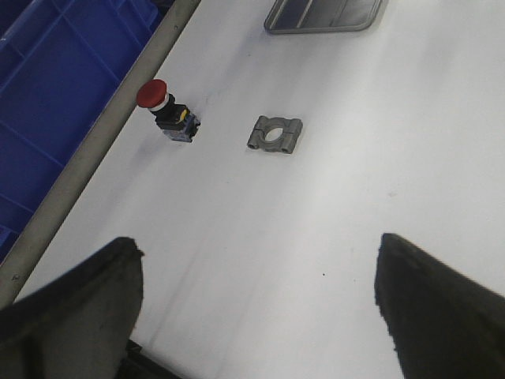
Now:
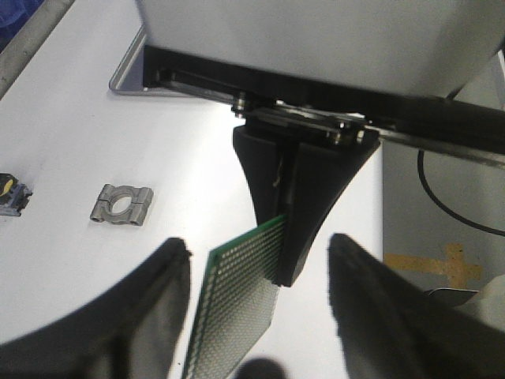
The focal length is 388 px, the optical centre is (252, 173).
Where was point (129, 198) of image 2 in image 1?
[281, 129]
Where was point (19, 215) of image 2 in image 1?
[190, 141]
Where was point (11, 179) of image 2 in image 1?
[185, 109]
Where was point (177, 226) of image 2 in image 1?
[324, 155]
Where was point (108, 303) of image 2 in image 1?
on the gripper
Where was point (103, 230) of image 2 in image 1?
[258, 156]
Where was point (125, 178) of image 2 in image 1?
[277, 110]
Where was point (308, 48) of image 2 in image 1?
out of view
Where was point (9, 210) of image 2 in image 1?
[183, 136]
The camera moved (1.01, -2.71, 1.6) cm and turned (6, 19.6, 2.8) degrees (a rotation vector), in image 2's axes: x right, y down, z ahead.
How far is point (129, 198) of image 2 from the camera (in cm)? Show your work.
Match in image 1: (281, 129)
Lens distortion: small
Without the rotation = (281, 129) rotated by (-6, -19.6, -2.8) degrees = (145, 171)
Shift in y = 171 - 198 = -27 px
Pixels from centre = 171 - 173 = -2 px
Depth = (focal length · move down - pixels from centre · move ahead) / shift = (388 · (-2.71) - (-2) · 1.6) / (-27) = (-1051.48 - (-3.2)) / (-27) = -1048.28 / (-27) = 38.8 cm
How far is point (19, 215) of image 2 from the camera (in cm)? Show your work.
Match in image 1: (190, 141)
Lens distortion: small
Without the rotation = (190, 141) rotated by (-6, -19.6, -2.8) degrees = (39, 188)
Shift in y = 188 - 215 = -27 px
Pixels from centre = 188 - 173 = 15 px
Depth = (focal length · move down - pixels from centre · move ahead) / shift = (388 · (-2.71) - 15 · 1.6) / (-27) = (-1051.48 - 24) / (-27) = -1075.48 / (-27) = 39.8 cm
